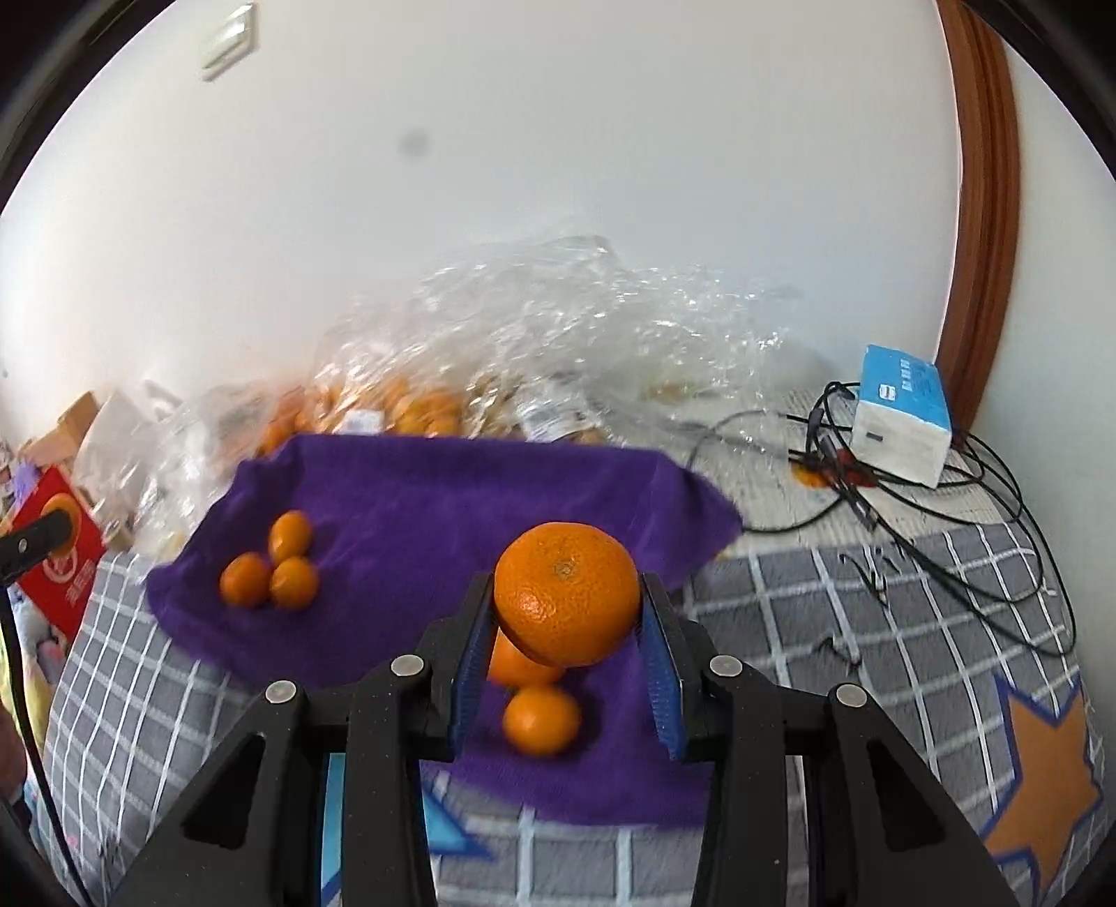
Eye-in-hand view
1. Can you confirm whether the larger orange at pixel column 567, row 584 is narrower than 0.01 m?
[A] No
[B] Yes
A
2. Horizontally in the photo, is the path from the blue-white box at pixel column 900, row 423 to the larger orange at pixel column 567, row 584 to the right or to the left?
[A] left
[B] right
A
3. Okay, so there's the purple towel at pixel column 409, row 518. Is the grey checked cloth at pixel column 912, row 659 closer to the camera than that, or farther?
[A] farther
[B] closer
B
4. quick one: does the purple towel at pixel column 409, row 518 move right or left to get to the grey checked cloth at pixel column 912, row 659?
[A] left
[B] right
B
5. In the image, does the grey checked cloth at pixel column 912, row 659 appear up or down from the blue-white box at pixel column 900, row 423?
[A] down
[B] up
A
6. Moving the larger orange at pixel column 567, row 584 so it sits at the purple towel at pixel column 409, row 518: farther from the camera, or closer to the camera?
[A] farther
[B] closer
A
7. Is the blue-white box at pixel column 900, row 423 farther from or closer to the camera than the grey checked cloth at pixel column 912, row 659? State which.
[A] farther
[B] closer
A
